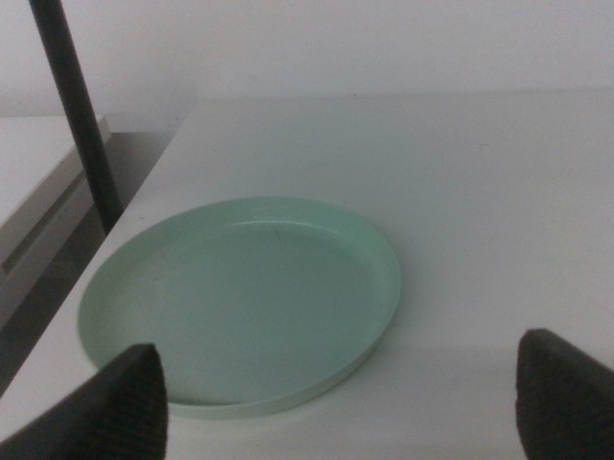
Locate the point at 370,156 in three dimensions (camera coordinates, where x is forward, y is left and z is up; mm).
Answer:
(517, -57, 66)

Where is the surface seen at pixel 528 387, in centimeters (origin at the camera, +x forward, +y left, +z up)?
(11.0, -4.3, -3.0)

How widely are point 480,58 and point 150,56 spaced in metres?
0.339

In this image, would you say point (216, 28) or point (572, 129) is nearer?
point (572, 129)

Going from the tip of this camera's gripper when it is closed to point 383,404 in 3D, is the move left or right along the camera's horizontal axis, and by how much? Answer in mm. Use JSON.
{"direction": "right", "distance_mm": 29}

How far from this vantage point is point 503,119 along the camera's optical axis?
563mm

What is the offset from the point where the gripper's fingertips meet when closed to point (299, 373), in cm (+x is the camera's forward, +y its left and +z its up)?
(18.1, 1.2, -4.4)

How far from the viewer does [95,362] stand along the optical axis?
1.001ft

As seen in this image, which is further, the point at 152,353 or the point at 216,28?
the point at 216,28

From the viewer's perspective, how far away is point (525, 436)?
0.114 metres

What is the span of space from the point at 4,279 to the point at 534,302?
1.242 ft

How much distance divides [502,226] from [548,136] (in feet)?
0.549

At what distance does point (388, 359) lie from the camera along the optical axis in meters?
0.306

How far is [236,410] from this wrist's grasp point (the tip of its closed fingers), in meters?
0.167

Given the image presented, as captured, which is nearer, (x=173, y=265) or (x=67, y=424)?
(x=67, y=424)

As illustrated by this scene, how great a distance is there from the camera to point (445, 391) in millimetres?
285

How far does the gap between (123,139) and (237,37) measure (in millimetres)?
181

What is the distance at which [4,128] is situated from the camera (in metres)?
0.624

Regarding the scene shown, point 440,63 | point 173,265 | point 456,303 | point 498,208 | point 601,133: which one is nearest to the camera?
point 456,303

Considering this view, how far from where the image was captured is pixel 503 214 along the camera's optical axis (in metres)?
0.419

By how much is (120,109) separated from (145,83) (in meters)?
0.044

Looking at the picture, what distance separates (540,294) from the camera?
0.341 metres

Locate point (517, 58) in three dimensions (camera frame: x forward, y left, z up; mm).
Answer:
(574, -210, 172)

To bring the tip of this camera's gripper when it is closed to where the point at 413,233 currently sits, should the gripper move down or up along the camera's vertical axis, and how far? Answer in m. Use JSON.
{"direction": "up", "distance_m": 0.029}

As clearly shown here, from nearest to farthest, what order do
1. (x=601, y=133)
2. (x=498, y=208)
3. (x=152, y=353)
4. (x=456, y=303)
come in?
(x=152, y=353) → (x=456, y=303) → (x=498, y=208) → (x=601, y=133)

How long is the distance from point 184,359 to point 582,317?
0.726 ft

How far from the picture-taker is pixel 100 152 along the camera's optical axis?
42.5cm
